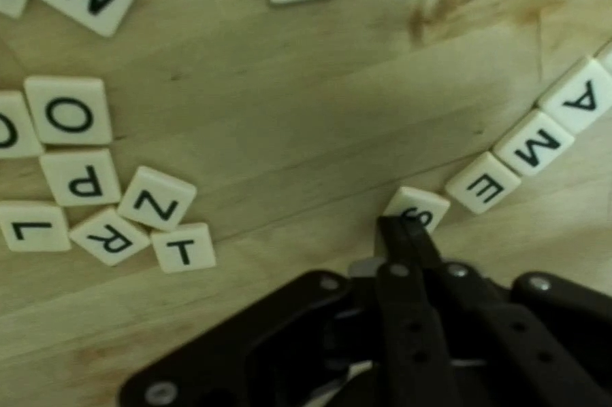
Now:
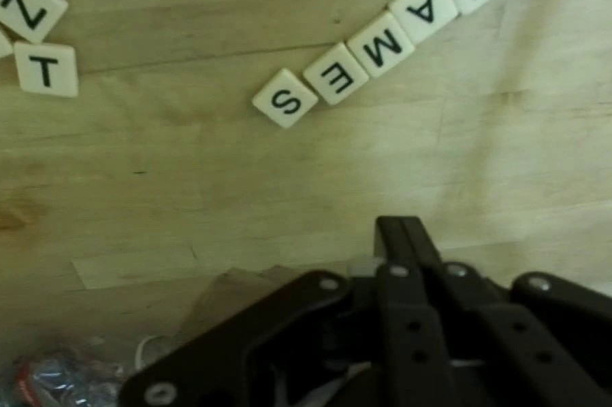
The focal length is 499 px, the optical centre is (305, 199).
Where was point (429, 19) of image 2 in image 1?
[592, 107]
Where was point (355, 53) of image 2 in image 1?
[505, 160]
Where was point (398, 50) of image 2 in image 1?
[556, 146]
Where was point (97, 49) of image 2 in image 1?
[229, 218]
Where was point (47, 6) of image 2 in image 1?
[178, 197]
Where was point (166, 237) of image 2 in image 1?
hidden
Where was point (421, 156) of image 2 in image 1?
[589, 235]
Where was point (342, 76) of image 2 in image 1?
[491, 185]
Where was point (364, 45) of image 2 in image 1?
[515, 150]
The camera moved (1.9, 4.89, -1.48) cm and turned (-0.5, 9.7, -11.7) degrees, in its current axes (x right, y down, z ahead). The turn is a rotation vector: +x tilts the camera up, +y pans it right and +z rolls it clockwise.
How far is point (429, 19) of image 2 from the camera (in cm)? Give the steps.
Same point in image 1: (592, 107)
Lens distortion: small
Corrected for the turn = (592, 107) rotated by (0.5, -9.7, 11.7) degrees = (501, 157)
Shift in y = 157 - 19 = 138 px
Pixels from centre = 157 - 199 = -42 px
Depth = (focal length * move down - pixels from centre * move ahead) / shift = (499 * 4.89 - (-42) * (-1.48)) / 138 = (2440.11 - 62.16) / 138 = 2377.95 / 138 = 17.2 cm
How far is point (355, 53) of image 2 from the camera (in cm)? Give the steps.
Same point in image 1: (505, 160)
Lens distortion: small
Corrected for the turn = (505, 160) rotated by (0.5, -9.7, 11.7) degrees = (417, 189)
Shift in y = 189 - 53 = 136 px
Pixels from centre = 189 - 199 = -10 px
Depth = (focal length * move down - pixels from centre * move ahead) / shift = (499 * 4.89 - (-10) * (-1.48)) / 136 = (2440.11 - 14.8) / 136 = 2425.31 / 136 = 17.8 cm
